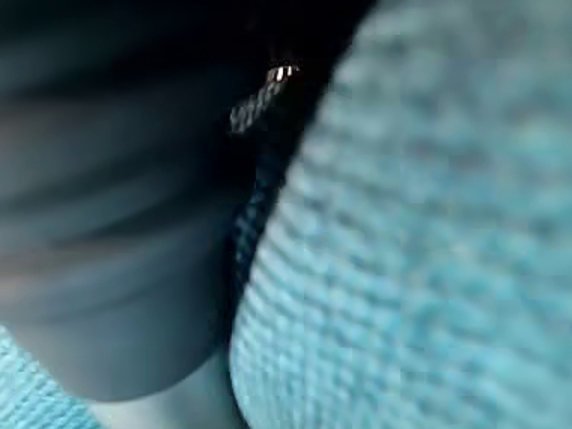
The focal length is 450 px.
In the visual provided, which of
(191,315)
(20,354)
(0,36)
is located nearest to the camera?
(0,36)

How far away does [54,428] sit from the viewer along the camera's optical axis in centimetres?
8.8

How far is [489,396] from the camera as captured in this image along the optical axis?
36mm

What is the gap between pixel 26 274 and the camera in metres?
0.05

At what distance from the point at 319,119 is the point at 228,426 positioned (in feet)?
0.17

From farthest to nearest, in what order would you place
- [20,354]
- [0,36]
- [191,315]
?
[20,354], [191,315], [0,36]

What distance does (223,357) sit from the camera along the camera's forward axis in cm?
6.6

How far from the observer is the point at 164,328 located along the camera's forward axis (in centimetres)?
5.8

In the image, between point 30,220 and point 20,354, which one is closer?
point 30,220

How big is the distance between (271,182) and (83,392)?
43 millimetres

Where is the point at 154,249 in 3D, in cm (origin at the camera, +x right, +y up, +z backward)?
(-1.4, -0.4, -5.0)

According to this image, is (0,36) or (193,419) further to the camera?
(193,419)

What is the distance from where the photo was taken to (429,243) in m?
0.04

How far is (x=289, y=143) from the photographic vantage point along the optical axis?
6.2 centimetres

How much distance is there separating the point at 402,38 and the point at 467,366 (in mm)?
27

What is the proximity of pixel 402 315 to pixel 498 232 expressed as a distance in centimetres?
1.2

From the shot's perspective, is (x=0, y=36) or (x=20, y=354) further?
(x=20, y=354)

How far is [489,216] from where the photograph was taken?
3.3 centimetres

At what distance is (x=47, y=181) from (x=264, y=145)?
2.9 cm

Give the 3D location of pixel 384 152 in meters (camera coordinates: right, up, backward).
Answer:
(0.009, 0.005, -0.039)

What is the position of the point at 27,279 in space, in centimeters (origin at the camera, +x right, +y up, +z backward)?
(-2.8, -0.7, -4.9)

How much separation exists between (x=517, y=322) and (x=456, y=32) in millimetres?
22

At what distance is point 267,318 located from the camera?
55 millimetres
